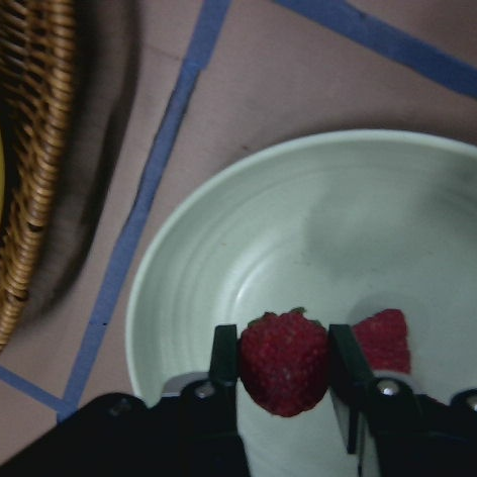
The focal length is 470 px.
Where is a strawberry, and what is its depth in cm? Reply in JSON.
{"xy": [284, 348], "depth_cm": 14.4}
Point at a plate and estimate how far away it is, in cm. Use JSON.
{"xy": [347, 226], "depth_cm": 18.2}
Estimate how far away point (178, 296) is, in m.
0.20
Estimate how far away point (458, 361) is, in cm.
19.1
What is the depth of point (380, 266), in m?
0.18
